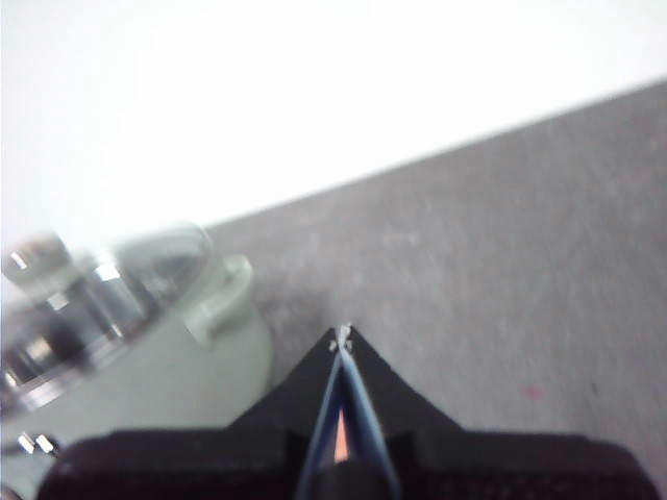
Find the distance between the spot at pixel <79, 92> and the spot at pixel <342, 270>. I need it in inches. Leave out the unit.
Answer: 24.1
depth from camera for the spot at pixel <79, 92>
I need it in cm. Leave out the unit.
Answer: 83.0
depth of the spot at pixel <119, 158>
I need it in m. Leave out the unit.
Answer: 0.890
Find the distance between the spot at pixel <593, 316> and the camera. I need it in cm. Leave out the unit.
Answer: 34.9
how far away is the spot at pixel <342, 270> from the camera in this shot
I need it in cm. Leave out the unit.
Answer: 56.3
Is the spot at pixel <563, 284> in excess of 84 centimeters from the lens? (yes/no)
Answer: no
